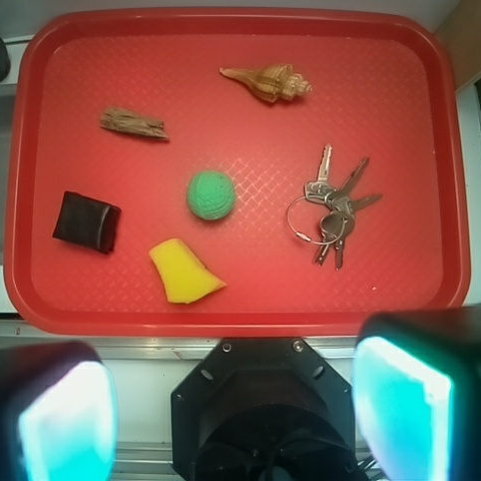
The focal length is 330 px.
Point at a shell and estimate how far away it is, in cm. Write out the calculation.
Position in the image: (273, 82)
Edges: (264, 67), (266, 101)
Apparent size = √((266 - 264)² + (101 - 67)²) = 34 px
Real size ≈ 3.1 cm
Distance from the camera = focal length × real size / apparent size = 330 × 3.1 / 34 = 30.1 cm
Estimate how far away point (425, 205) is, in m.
0.29
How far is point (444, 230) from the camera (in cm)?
28.9
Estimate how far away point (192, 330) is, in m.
0.27
